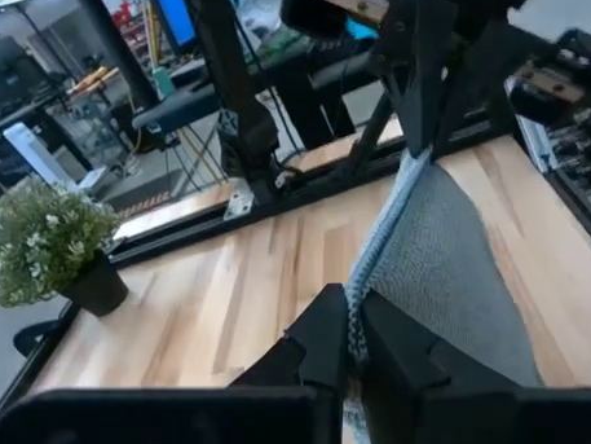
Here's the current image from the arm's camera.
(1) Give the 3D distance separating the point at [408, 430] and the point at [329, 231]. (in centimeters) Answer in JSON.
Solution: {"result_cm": 51.0}
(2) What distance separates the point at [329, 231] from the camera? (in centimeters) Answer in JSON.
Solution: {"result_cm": 57.0}
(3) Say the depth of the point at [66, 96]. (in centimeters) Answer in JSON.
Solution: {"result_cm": 373.3}
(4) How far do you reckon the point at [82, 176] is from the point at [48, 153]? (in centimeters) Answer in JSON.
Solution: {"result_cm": 46.7}
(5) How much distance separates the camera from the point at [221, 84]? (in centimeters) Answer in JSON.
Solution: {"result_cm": 54.5}
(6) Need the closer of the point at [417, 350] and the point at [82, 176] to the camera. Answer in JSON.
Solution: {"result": "point at [417, 350]"}
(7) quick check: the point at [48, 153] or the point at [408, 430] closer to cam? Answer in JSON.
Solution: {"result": "point at [408, 430]"}
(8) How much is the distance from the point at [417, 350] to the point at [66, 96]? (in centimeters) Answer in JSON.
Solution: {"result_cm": 433.3}
